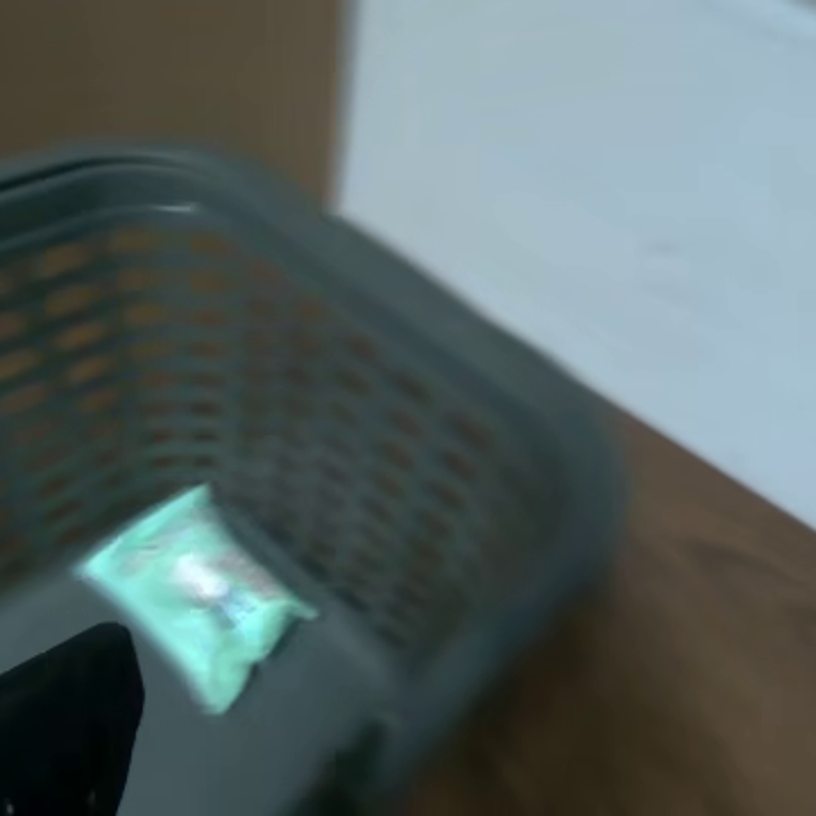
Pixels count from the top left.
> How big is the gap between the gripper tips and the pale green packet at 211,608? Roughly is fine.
426 millimetres
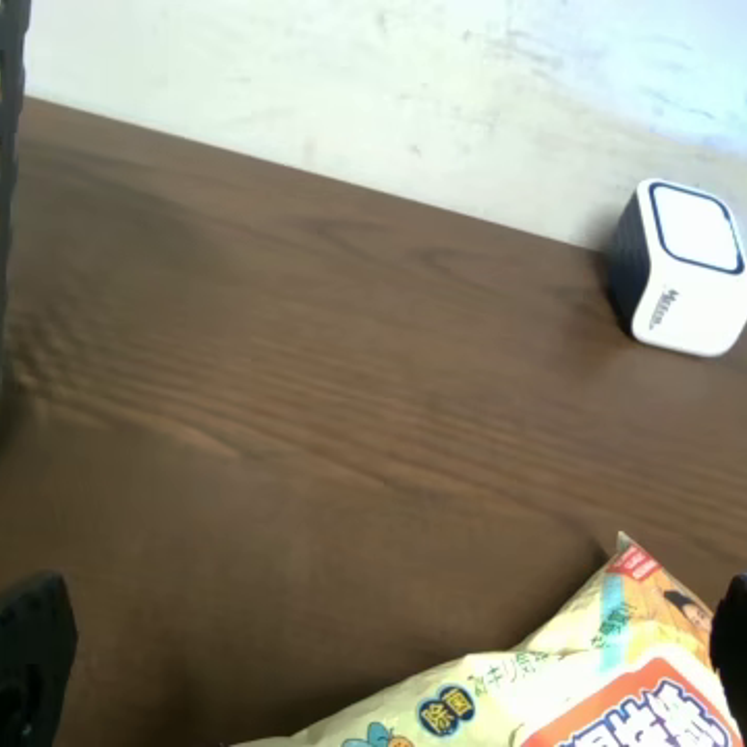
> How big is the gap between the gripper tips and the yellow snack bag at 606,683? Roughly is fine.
162 millimetres
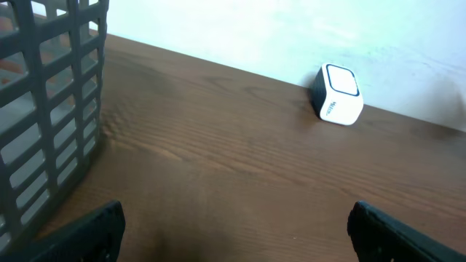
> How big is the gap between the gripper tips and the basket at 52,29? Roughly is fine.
135 millimetres
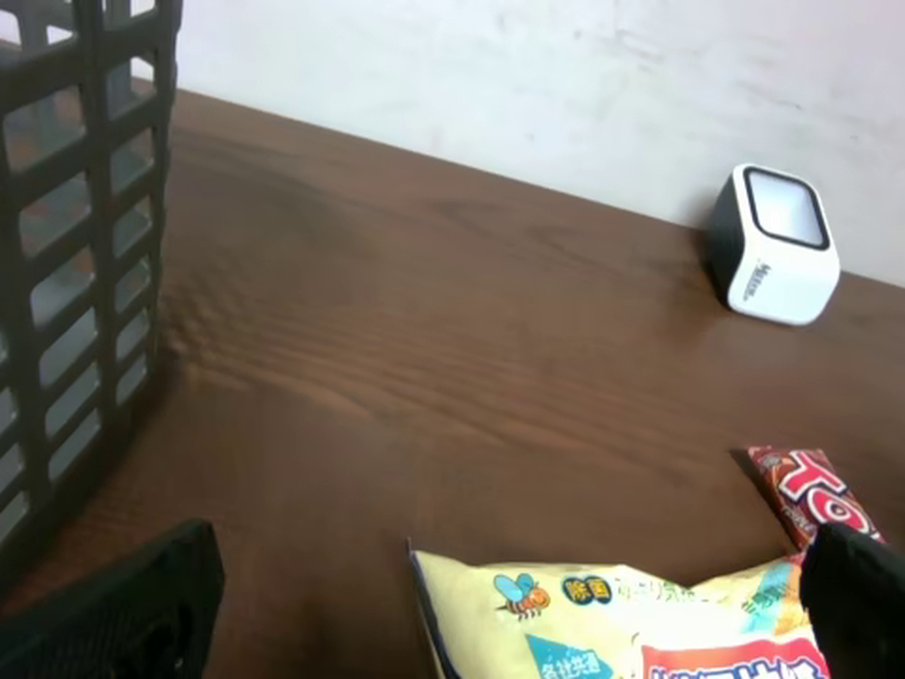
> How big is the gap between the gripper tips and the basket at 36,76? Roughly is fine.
135 millimetres
